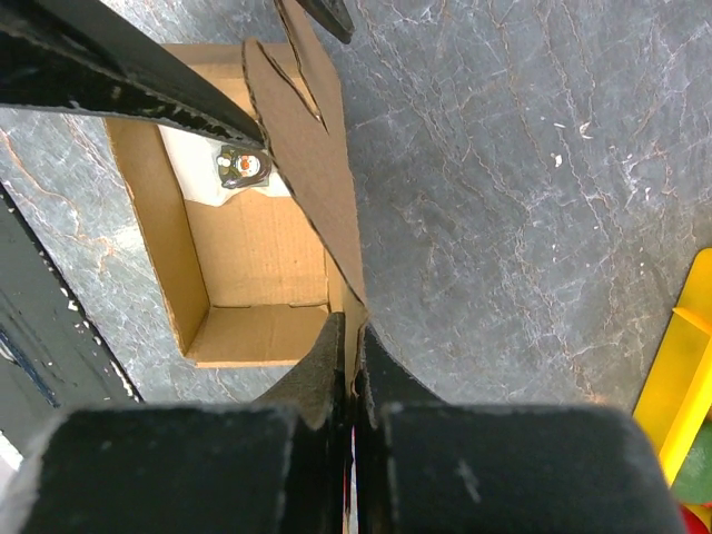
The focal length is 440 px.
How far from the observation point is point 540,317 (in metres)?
0.348

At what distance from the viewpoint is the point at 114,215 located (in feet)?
0.935

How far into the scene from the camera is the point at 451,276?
0.325 metres

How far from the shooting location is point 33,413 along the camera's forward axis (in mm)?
343

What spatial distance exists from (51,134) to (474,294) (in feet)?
0.993

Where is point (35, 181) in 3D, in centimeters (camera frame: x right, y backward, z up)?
(-20.1, -27.2, 5.4)

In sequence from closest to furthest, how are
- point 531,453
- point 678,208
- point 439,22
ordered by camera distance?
point 531,453, point 439,22, point 678,208

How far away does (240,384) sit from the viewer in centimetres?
35.1

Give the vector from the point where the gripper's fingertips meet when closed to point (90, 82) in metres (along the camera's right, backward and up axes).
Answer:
(-0.043, 0.075, 0.050)

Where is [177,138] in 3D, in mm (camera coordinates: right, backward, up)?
(-99, -242, 72)

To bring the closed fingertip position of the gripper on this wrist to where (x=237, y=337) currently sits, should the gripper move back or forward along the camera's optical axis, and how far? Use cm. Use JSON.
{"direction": "forward", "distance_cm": 13.9}

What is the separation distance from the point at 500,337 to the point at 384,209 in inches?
5.82

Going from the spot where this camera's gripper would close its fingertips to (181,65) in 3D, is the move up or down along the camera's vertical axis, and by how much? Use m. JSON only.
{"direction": "up", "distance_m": 0.069}

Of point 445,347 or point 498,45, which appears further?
point 445,347

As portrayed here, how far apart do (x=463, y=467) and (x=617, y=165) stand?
33.2cm

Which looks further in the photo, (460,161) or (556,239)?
(556,239)

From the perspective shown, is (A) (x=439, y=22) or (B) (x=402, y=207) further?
(B) (x=402, y=207)

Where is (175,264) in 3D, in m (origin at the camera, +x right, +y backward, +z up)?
(-0.108, -0.261, 0.002)

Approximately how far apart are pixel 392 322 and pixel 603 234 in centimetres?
17.1

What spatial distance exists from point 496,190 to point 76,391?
0.353 m

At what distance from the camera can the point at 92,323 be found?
0.316m

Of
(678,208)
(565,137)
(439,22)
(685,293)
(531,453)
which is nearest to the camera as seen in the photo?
(531,453)

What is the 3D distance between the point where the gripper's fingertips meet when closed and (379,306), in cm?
18.3

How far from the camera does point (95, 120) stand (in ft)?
0.853

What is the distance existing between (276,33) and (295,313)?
0.178 metres

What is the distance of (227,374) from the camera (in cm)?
34.5

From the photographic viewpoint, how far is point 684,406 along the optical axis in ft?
1.072
